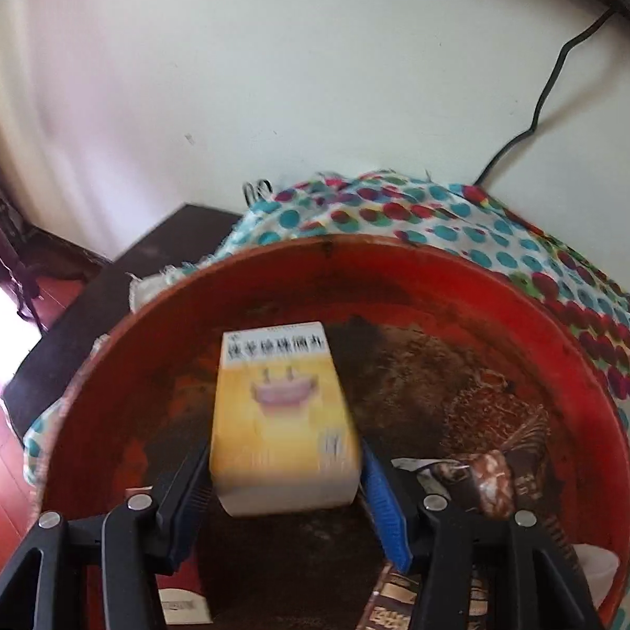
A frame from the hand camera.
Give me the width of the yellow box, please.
Close to 4.7 centimetres.

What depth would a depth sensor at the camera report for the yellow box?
About 10.6 centimetres.

